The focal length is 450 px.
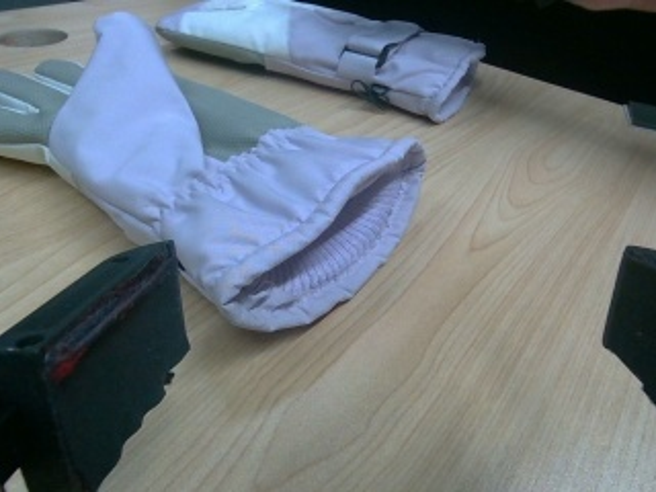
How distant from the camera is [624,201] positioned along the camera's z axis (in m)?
0.232

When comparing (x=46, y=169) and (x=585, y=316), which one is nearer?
(x=585, y=316)

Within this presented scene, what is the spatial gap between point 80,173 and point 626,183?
0.278 metres

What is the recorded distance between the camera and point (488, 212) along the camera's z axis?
219mm

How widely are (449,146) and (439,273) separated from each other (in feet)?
0.383

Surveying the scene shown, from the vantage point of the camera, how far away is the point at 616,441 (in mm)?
129

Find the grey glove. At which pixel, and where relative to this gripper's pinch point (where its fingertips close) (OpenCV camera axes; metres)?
(226, 193), offset (-0.053, -0.027, 0.051)

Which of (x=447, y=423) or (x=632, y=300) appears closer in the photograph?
(x=632, y=300)

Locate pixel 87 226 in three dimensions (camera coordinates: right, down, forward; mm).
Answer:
(-102, -8, 194)

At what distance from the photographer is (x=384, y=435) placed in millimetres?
129

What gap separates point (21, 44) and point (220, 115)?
27.0 cm

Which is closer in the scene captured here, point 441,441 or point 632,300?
point 632,300

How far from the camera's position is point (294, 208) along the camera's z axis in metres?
0.154

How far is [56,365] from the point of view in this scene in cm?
5.7

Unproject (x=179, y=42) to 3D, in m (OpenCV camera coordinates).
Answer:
(-0.113, -0.156, 0.345)

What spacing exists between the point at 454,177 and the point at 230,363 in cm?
15.9

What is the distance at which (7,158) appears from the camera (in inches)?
9.13

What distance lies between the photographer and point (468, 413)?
13.5cm
